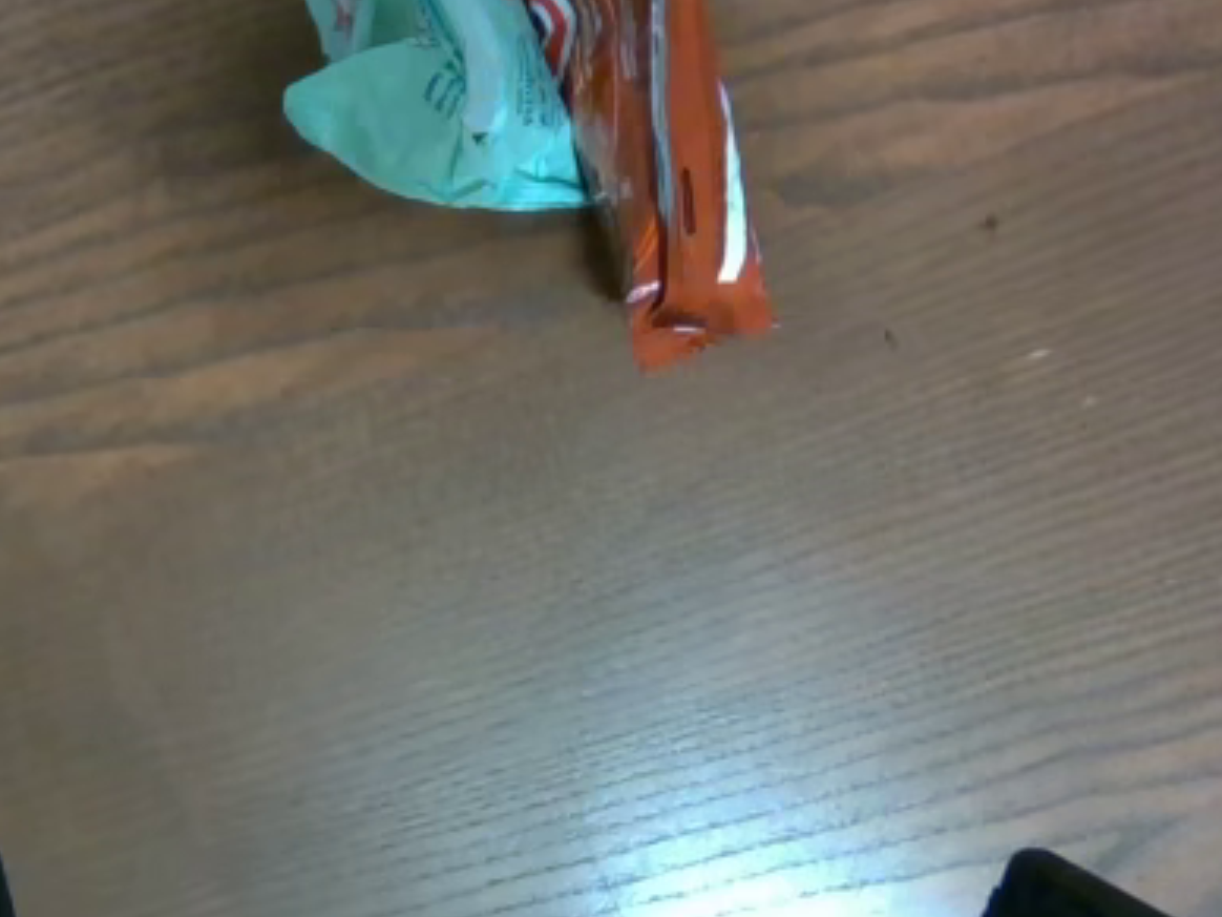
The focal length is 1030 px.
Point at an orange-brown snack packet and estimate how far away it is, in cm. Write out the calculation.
Position in the image: (625, 26)
Opposite edges: (583, 174), (733, 127)
Apparent size = sqrt((733 - 583)^2 + (174 - 127)^2) = 157 px
Real size ≈ 3.6 cm
Distance = focal length * real size / apparent size = 1030 * 3.6 / 157 = 23.6 cm
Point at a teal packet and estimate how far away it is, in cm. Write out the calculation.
Position in the image: (429, 105)
Opposite edges: (288, 92), (559, 92)
Apparent size = 559 - 288 = 271 px
Real size ≈ 6.4 cm
Distance = focal length * real size / apparent size = 1030 * 6.4 / 271 = 24.3 cm
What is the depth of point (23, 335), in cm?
27.3
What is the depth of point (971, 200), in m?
0.259
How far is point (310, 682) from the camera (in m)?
0.275
